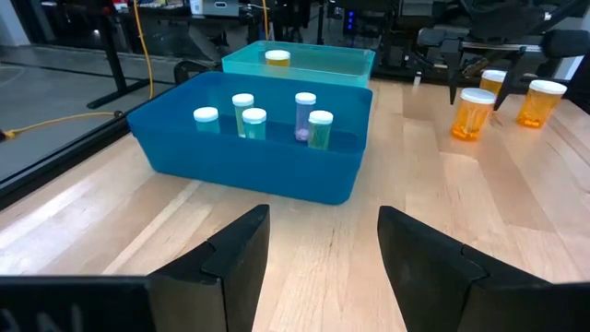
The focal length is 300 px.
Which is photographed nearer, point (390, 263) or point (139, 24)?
point (390, 263)

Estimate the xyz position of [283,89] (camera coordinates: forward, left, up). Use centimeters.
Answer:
(44.3, 2.1, 11.7)

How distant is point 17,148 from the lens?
5.672 feet

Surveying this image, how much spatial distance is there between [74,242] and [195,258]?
268 mm

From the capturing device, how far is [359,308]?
0.222 metres

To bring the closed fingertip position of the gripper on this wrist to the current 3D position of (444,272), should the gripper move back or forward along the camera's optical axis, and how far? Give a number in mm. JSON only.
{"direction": "back", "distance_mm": 45}

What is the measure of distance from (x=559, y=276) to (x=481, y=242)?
0.060 meters

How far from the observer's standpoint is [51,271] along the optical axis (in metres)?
0.238

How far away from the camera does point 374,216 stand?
0.305m

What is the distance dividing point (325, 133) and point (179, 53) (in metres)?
3.212

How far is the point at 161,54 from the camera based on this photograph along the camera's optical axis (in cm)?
313.6

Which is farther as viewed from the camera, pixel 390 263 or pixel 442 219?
pixel 442 219

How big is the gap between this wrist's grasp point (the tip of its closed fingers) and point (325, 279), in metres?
0.150

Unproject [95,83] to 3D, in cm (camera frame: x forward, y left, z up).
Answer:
(263.6, 180.4, 76.4)

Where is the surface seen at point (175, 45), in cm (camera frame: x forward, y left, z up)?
(304.3, 125.2, 126.7)

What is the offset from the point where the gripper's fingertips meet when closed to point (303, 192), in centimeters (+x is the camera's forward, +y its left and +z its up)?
(20.3, 0.4, -0.5)

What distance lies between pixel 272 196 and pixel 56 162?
25.4 centimetres

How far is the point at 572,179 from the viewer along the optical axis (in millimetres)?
368

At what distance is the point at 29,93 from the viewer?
2.403 m

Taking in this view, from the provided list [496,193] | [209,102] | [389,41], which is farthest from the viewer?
[389,41]

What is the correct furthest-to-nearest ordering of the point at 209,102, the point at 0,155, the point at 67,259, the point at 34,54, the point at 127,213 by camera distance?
1. the point at 34,54
2. the point at 0,155
3. the point at 209,102
4. the point at 127,213
5. the point at 67,259

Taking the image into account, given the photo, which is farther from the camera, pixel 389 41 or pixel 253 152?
pixel 389 41

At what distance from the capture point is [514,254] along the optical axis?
26.8 cm

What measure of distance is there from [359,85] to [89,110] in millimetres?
2419

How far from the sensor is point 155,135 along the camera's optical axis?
31.5cm

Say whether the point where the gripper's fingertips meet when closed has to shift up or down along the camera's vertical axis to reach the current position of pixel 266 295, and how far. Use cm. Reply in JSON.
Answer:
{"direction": "down", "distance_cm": 7.8}

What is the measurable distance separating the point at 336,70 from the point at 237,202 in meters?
0.412
